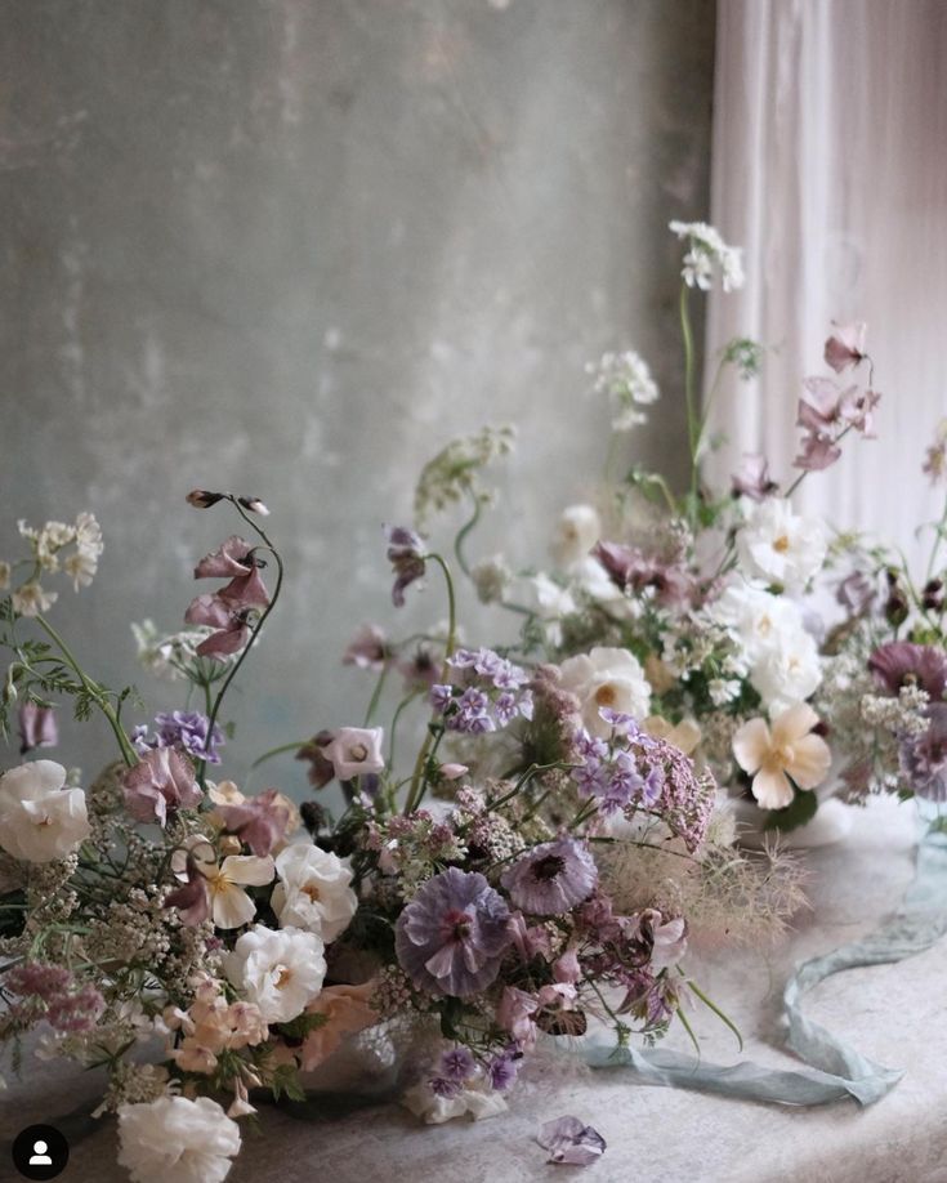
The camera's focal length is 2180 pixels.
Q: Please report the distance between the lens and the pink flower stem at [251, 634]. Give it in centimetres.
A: About 127 cm from the camera.
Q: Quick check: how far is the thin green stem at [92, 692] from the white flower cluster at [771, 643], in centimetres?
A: It comes to 47 cm.
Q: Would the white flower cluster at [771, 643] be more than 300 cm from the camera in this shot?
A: No.
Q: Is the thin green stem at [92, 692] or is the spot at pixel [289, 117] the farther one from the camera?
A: Farther: the spot at pixel [289, 117]
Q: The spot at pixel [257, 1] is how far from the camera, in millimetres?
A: About 1572 mm from the camera.
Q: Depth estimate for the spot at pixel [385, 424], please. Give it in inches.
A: Roughly 67 in from the viewpoint.
